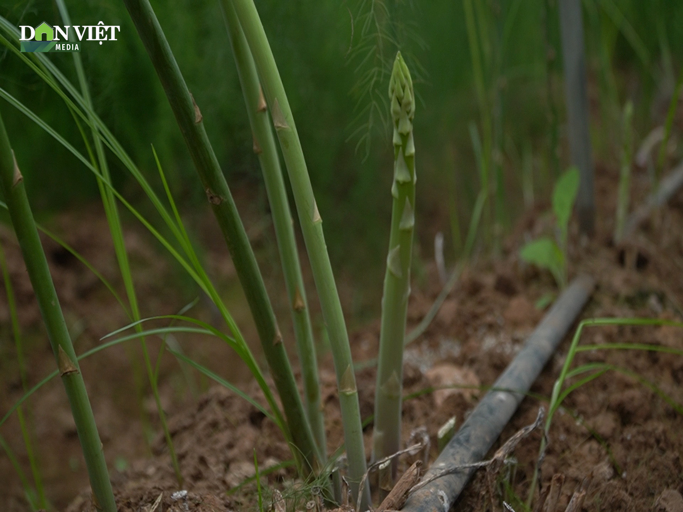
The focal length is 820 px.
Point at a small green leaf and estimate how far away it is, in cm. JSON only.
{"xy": [565, 196], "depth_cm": 61.3}
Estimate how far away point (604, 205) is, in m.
0.810
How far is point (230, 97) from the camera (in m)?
0.737
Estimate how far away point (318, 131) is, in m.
0.854
